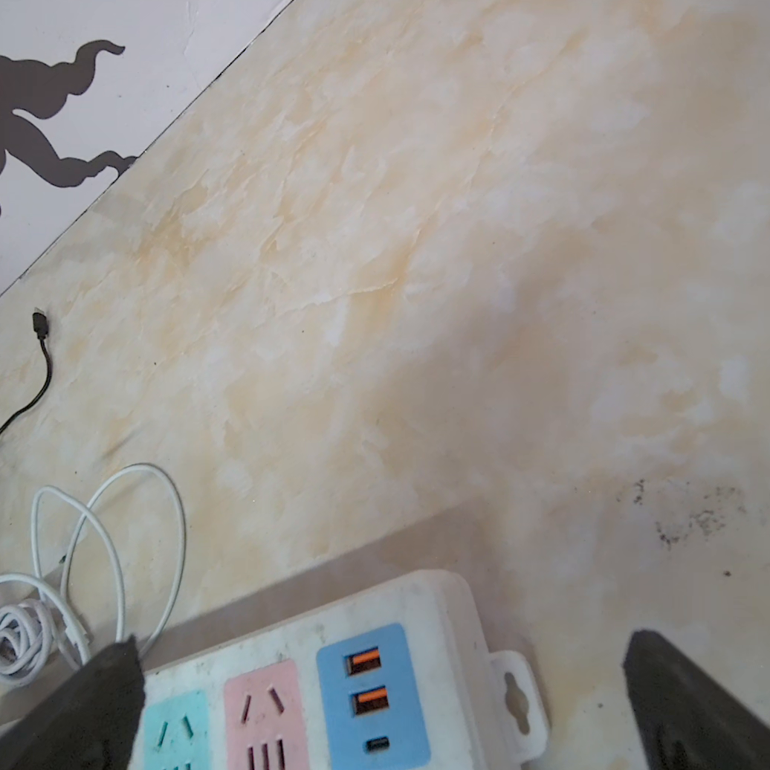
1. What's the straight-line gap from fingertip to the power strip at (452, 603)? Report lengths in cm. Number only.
6.2
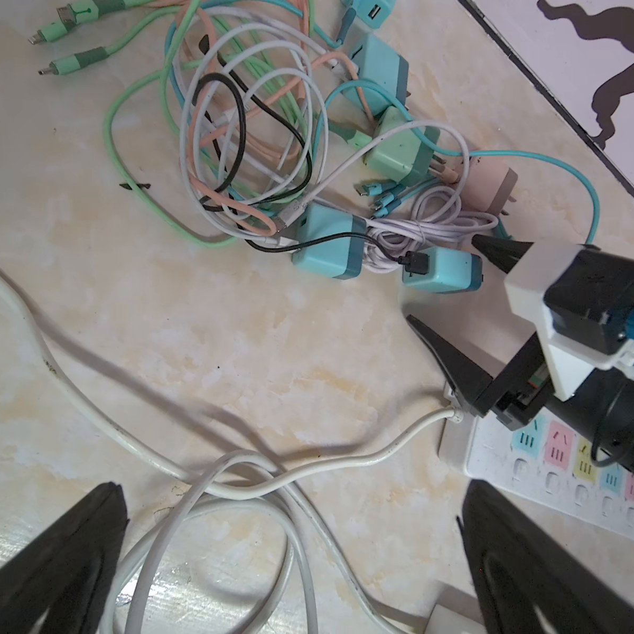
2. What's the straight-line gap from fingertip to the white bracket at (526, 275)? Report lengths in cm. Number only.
15.0
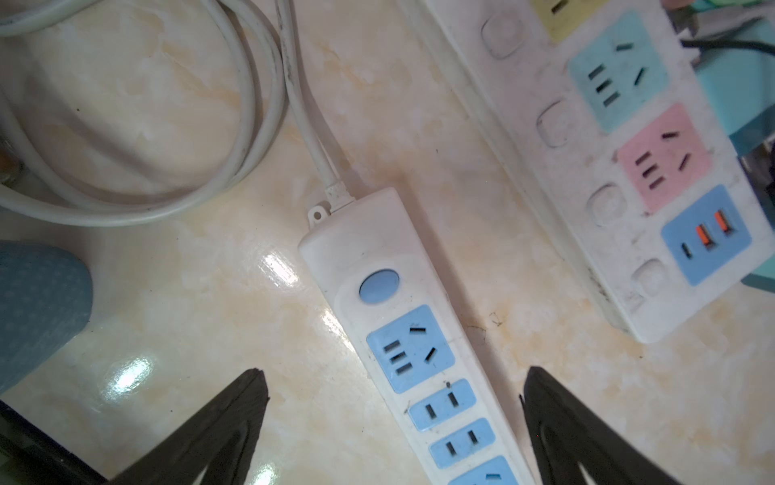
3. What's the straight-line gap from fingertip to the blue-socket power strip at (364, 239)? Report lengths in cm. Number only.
5.6
